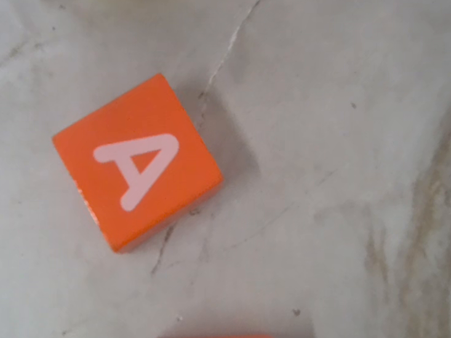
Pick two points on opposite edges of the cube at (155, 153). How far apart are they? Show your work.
Physical span ≈ 2.9 cm
Opposite edges: (83, 197), (195, 130)
Span in pixels = √((195 − 83)² + (197 − 130)²) = 131 px
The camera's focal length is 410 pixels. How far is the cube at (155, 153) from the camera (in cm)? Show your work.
Distance from the camera = focal length × physical span / span in pixels = 410 × 2.9 / 131 = 9.1 cm
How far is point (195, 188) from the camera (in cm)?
9.4
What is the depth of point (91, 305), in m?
0.102
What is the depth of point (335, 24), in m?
0.120
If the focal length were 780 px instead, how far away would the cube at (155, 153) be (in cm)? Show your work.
Distance from the camera = focal length × physical span / span in pixels = 780 × 2.9 / 131 = 17.3 cm
